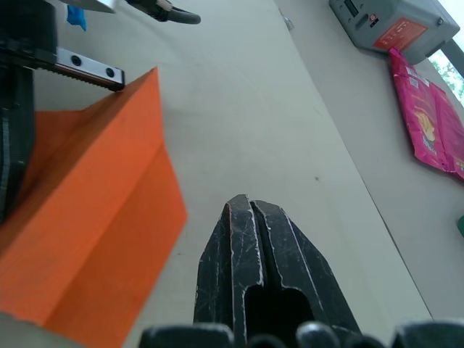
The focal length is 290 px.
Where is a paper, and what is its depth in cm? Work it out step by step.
Position in the image: (101, 211)
Opposite edges: (56, 332), (142, 75)
Apparent span = sqrt((142 - 56)^2 + (332 - 75)^2) = 271 px
Real span ≈ 13.1 cm
Distance = focal length * real span / apparent span = 290 * 13.1 / 271 = 14.0 cm
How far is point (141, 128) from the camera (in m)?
0.15
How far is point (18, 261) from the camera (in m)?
0.10
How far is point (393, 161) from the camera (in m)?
0.34
